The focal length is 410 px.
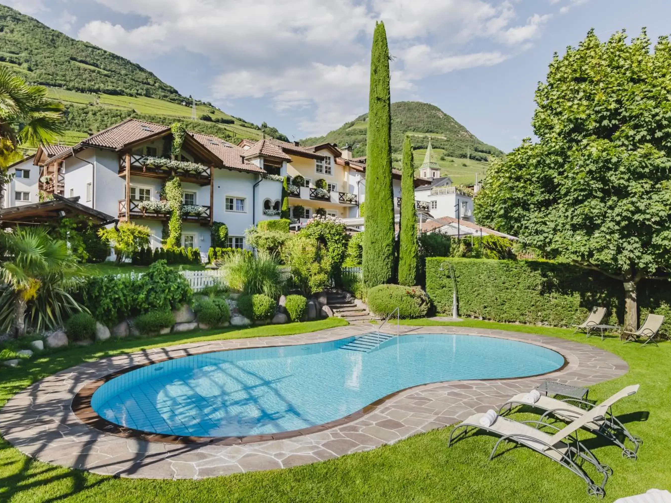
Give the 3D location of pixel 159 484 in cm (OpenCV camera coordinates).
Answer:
(-186, 246, 423)

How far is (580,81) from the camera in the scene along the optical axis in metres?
12.8

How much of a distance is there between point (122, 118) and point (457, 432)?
2726 inches

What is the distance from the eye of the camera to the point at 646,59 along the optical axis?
37.7 ft

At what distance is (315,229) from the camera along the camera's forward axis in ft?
64.4

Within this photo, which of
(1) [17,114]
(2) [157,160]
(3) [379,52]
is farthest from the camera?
(2) [157,160]

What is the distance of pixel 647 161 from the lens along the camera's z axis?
35.4 feet

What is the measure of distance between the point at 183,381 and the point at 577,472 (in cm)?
759

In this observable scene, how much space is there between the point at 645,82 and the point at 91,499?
586 inches

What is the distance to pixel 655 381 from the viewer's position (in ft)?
27.8

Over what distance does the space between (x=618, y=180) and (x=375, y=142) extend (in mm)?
10139

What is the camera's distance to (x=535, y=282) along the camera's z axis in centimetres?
1528

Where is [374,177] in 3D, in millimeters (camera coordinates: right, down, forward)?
(1757, -3349, 18533)

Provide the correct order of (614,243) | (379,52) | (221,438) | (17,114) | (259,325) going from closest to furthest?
(221,438), (17,114), (614,243), (259,325), (379,52)

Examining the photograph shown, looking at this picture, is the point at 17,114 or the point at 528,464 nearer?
the point at 528,464

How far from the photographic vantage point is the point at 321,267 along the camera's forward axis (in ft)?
56.5

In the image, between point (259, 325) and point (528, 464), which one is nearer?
point (528, 464)

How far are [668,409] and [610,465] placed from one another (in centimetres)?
280

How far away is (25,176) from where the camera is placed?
1569 inches

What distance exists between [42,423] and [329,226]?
15004 mm

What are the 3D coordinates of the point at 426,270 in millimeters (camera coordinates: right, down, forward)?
(4117, 852, 18624)

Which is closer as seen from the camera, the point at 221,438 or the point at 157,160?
the point at 221,438

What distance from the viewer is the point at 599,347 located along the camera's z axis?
38.5 feet
